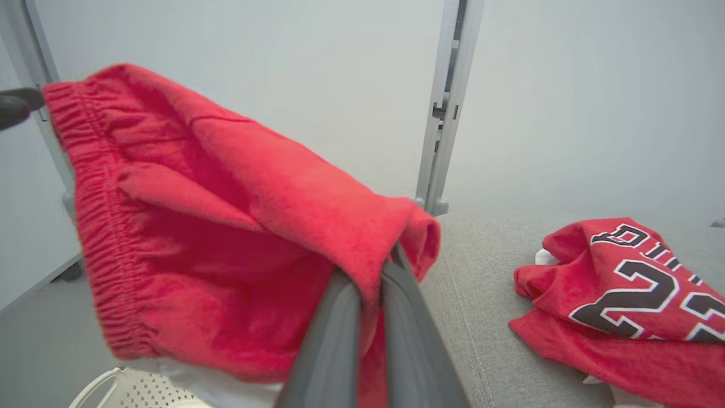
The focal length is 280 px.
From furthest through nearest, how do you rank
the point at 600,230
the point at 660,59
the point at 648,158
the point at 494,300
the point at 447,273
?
1. the point at 648,158
2. the point at 660,59
3. the point at 447,273
4. the point at 494,300
5. the point at 600,230

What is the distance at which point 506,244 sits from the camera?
398 millimetres

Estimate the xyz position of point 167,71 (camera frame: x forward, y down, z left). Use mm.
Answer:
(641, -312, 462)

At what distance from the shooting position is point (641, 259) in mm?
215

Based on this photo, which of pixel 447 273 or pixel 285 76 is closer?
pixel 447 273

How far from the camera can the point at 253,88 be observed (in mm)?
661

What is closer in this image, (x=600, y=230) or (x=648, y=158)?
(x=600, y=230)

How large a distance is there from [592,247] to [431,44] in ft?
1.78

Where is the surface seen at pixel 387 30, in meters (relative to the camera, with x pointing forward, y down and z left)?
(0.604, -0.380, -0.054)

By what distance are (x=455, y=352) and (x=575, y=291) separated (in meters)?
0.13

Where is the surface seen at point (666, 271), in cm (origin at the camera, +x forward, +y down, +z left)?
(20.1, 5.2, -23.1)

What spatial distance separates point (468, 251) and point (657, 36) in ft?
2.30

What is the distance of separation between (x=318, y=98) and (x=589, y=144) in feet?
2.30

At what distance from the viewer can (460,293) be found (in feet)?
1.13

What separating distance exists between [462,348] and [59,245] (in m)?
0.94

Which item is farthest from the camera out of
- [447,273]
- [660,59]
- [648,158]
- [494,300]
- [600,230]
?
[648,158]

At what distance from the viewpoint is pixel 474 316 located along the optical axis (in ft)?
1.01

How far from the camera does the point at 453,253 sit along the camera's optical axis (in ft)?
1.33

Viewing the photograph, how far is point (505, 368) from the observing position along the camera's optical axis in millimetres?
250

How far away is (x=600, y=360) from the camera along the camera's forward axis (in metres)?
0.20

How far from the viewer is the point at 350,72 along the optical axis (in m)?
0.64

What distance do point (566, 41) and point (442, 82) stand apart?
27.8 centimetres
